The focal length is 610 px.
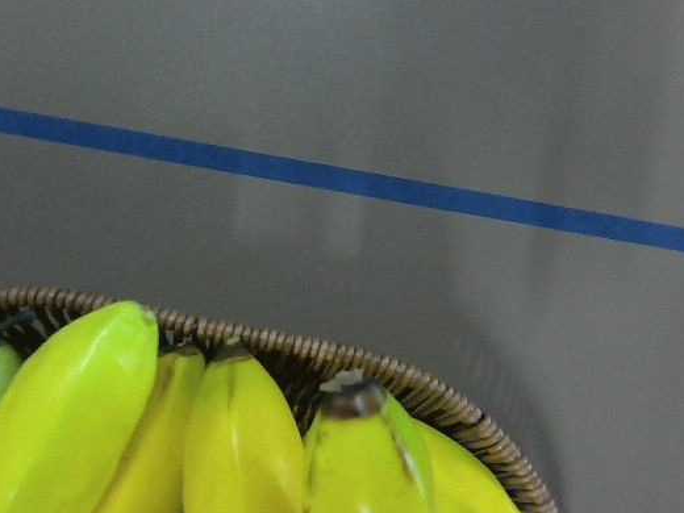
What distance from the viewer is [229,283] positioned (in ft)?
0.837

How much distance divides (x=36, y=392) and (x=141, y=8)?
0.525 feet

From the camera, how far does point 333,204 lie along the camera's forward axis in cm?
25.4

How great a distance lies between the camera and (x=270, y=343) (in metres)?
0.214

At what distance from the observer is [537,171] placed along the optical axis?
10.06 inches

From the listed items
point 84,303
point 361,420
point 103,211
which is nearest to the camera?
point 361,420

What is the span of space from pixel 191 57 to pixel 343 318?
0.412 feet

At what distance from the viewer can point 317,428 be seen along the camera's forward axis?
153 millimetres

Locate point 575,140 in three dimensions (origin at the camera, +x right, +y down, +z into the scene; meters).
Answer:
(0.098, -0.049, 0.255)

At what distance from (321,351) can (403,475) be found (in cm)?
7.3

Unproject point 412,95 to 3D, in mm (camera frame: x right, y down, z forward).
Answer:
(29, -67, 251)

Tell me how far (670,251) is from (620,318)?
0.036 m

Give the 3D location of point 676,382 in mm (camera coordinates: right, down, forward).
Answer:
(145, 54, 266)

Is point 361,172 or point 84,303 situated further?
point 361,172

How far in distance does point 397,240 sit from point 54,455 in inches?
5.92

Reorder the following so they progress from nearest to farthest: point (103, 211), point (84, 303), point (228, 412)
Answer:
1. point (228, 412)
2. point (84, 303)
3. point (103, 211)

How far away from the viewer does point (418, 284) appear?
25.8 cm

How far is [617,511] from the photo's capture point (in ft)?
0.882

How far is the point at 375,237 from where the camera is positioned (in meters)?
0.256

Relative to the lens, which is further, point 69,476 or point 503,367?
point 503,367

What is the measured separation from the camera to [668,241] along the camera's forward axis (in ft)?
0.854

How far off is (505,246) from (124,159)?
0.537 feet

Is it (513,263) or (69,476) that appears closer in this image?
(69,476)
